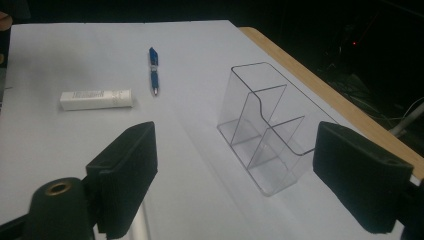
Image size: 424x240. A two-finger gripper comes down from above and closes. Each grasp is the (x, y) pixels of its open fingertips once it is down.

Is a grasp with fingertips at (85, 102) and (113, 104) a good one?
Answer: No

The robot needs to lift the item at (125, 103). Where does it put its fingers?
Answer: [[97, 89], [98, 119]]

